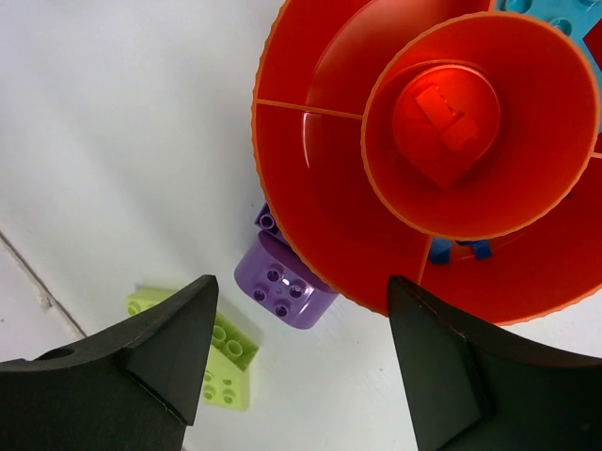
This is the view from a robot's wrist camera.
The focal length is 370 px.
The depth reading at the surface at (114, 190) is 27 cm.
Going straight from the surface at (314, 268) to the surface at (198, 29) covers 17 cm.
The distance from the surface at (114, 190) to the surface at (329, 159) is 18 cm.
